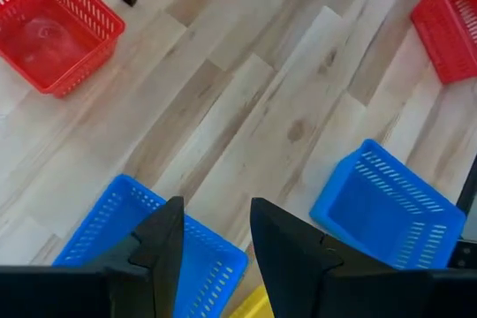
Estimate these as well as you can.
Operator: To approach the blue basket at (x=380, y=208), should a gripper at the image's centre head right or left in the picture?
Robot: Right.
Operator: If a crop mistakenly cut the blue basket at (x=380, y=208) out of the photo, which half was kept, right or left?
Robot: Left.
